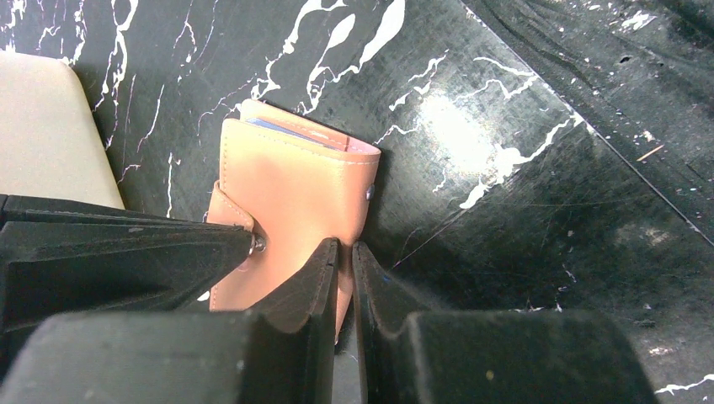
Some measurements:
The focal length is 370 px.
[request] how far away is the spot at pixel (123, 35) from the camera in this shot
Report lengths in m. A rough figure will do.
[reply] Approximately 0.22 metres.
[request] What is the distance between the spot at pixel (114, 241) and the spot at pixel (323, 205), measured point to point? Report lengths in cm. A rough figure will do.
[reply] Approximately 7 centimetres.
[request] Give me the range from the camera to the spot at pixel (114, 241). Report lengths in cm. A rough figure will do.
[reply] Approximately 11 centimetres.
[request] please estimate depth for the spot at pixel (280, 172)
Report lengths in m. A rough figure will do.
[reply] Approximately 0.15 metres.
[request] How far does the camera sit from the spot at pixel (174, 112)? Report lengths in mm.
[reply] Approximately 205 millimetres.
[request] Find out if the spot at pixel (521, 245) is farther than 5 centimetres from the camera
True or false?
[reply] True.
